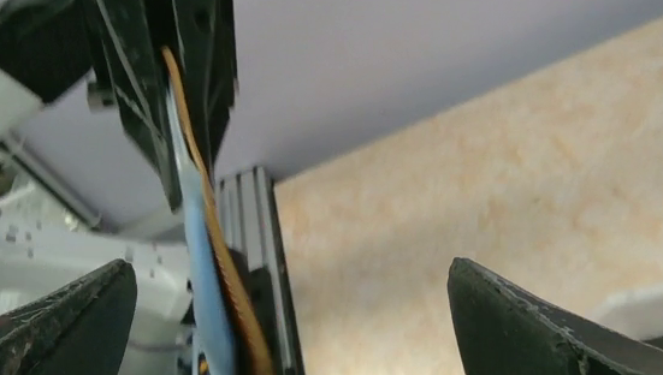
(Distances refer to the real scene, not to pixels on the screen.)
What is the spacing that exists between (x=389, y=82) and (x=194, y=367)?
48.6 cm

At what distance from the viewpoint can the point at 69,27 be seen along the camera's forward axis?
315 mm

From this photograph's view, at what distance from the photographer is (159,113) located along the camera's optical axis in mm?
225

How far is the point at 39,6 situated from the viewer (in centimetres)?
30.9

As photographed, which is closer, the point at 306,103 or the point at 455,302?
the point at 455,302

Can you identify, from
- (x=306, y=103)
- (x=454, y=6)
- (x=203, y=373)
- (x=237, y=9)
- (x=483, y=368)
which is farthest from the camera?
(x=306, y=103)

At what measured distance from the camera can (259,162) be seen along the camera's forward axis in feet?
2.80

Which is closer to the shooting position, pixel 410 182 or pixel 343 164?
pixel 410 182

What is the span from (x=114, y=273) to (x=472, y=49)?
73.4cm

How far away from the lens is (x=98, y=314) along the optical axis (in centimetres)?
11.5

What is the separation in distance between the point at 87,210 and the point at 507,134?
651 millimetres

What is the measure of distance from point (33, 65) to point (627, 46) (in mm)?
723

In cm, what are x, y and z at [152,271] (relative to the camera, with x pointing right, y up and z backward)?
(-18.3, -8.5, -52.0)

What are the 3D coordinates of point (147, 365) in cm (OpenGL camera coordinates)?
(-24.0, -23.3, -66.1)

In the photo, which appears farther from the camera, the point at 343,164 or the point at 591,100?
the point at 343,164

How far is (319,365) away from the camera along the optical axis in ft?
1.90

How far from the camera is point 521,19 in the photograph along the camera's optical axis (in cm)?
76.1

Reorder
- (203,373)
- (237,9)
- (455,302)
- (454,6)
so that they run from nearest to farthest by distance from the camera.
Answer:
(455,302) → (203,373) → (237,9) → (454,6)

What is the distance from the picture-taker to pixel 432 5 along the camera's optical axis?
720mm

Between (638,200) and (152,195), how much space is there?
690 mm

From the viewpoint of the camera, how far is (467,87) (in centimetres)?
82.2

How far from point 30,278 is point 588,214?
56.7 centimetres

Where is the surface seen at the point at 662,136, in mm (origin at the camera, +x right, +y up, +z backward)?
(379, 59, -612)
